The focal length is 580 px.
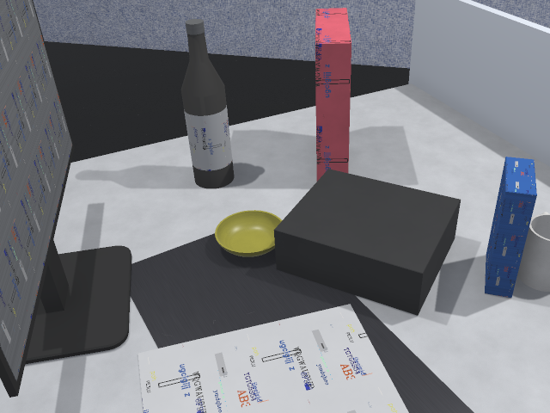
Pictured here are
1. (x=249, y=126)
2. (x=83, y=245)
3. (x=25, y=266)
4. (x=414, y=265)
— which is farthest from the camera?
(x=249, y=126)

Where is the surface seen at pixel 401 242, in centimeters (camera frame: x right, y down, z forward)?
(17.6, 4.9, 80.4)

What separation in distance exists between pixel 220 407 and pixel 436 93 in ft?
3.110

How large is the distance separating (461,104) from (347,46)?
0.476 m

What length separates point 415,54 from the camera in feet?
4.573

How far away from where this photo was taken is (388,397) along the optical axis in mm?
686

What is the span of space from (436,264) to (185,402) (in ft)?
1.298

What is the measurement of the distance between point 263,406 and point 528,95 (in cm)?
78.0

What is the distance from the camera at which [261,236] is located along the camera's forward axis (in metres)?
0.951

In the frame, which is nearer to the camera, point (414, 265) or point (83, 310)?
point (414, 265)

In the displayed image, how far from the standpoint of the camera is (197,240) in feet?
3.140

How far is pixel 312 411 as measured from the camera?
0.676 metres

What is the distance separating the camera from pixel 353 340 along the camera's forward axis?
762 mm

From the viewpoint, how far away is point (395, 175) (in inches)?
43.08

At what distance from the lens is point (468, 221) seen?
37.93 inches

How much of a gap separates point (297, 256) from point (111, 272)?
28.8cm

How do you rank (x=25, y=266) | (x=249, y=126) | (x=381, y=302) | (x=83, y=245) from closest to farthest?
(x=25, y=266) < (x=381, y=302) < (x=83, y=245) < (x=249, y=126)

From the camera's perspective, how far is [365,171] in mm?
1110

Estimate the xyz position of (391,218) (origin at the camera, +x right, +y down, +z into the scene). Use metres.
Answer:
(0.171, 0.017, 0.851)

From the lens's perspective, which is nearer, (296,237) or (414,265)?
(414,265)

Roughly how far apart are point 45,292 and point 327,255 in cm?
39.4

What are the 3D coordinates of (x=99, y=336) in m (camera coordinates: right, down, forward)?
(-0.236, 0.175, 0.778)

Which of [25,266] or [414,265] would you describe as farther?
[414,265]
